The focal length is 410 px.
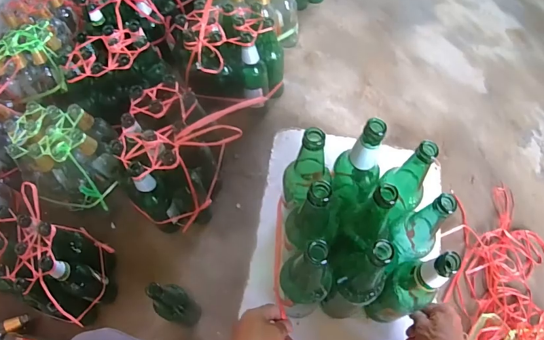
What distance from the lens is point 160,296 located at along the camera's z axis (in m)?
0.61

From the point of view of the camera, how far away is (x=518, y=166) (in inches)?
39.86

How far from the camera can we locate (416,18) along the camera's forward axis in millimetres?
1296

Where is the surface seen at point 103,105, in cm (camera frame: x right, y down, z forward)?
(-40.4, -17.0, 91.7)

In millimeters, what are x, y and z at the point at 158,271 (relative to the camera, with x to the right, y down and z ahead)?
(-261, 227, 879)

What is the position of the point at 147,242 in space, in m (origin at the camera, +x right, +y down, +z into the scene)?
(-0.293, 0.166, 0.908)

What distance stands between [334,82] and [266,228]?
610 mm

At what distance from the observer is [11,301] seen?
835 mm

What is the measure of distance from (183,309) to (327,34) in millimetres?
933

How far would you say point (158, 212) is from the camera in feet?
2.70

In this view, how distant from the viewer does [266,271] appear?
0.62 meters

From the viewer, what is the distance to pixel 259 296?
24.05 inches

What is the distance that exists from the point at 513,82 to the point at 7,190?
5.017 feet

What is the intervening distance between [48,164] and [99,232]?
223 mm

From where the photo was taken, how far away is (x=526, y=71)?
1189 mm

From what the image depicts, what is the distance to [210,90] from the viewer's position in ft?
3.27
